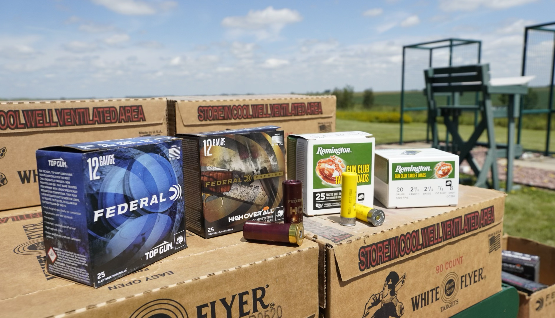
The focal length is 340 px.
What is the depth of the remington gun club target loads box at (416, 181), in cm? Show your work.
Edges: (374, 178), (458, 178)
Physical size ≈ 10.7 cm
Apparent size = 458 − 374 = 84 px
Distance = focal length × physical size ÷ apparent size = 340 × 10.7 ÷ 84 = 43.3 cm
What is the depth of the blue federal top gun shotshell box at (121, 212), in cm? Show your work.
Edges: (96, 141), (96, 288)
Physical size ≈ 11.3 cm
Apparent size = 288 − 141 = 147 px
Distance = focal length × physical size ÷ apparent size = 340 × 11.3 ÷ 147 = 26.1 cm
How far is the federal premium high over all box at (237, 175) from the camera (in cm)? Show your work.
Edges: (229, 130), (229, 233)
Physical size ≈ 10.6 cm
Apparent size = 233 − 130 = 103 px
Distance = focal length × physical size ÷ apparent size = 340 × 10.6 ÷ 103 = 35.0 cm
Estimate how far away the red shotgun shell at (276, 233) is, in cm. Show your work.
Edges: (242, 232), (304, 234)
Physical size ≈ 5.9 cm
Apparent size = √((304 − 242)² + (234 − 232)²) = 62 px
Distance = focal length × physical size ÷ apparent size = 340 × 5.9 ÷ 62 = 32.4 cm
